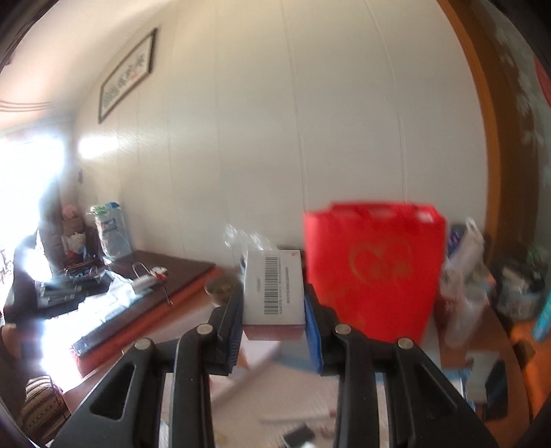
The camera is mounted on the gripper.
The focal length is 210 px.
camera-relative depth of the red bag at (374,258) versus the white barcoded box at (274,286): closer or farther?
farther
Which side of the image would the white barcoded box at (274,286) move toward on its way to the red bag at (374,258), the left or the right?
right
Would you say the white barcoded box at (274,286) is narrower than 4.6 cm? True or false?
true
